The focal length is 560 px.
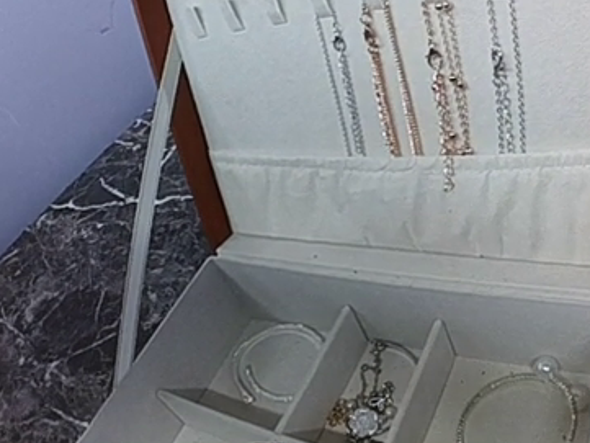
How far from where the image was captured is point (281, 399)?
30.4 centimetres

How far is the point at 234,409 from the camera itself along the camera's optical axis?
314 mm

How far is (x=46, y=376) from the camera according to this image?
39.8cm

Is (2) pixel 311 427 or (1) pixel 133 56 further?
(1) pixel 133 56

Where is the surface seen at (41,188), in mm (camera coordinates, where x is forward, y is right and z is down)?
(662, -322, -38)

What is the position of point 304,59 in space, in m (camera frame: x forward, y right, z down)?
(0.253, 0.004, -0.075)

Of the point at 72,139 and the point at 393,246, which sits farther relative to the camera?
the point at 72,139

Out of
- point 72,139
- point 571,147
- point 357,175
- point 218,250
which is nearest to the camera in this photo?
point 571,147

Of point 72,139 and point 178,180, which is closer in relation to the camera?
point 178,180

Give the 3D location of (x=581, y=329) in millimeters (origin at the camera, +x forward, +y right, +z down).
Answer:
(221, 125, 49)

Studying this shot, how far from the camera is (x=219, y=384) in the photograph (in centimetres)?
33.1

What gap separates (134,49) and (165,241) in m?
0.39

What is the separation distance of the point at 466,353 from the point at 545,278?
67 millimetres

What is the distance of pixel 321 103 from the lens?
26.1 centimetres

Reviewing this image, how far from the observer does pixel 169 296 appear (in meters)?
0.41

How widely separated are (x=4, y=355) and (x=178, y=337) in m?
0.24

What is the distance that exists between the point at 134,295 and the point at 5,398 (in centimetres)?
21.6

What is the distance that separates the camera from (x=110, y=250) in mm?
494

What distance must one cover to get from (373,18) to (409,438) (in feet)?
0.61

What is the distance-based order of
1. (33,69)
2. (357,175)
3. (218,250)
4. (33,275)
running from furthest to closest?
(33,69) > (33,275) > (218,250) > (357,175)

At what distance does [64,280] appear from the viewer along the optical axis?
0.49 meters

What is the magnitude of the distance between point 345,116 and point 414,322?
110 millimetres

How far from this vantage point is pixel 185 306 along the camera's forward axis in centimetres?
30.9
